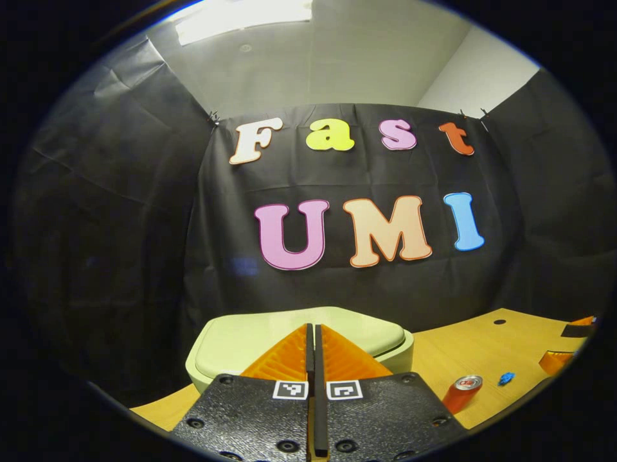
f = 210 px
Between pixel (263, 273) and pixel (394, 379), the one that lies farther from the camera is pixel (263, 273).
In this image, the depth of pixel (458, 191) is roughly 70cm.
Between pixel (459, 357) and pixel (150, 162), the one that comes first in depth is pixel (459, 357).
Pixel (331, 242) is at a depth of 74cm.
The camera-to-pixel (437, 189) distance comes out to 73cm.
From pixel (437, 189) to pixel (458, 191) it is 11cm.
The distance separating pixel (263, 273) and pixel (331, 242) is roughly 29cm.
